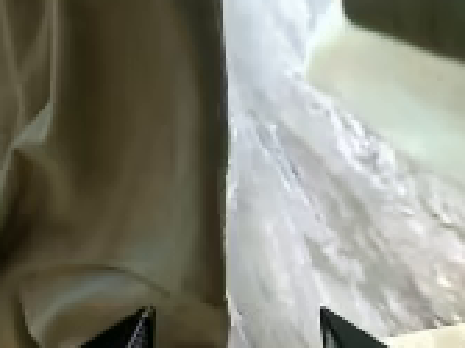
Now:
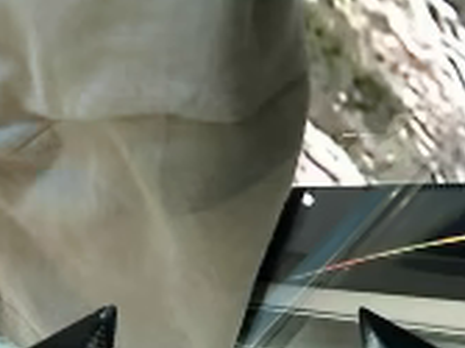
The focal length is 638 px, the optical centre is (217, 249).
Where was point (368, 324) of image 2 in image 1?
on the gripper
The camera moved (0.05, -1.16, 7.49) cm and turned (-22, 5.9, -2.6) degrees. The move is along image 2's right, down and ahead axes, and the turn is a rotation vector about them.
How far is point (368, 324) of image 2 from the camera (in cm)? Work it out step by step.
Same point in image 1: it moves with the camera, so can't triangulate
Depth ≈ 15.7 cm
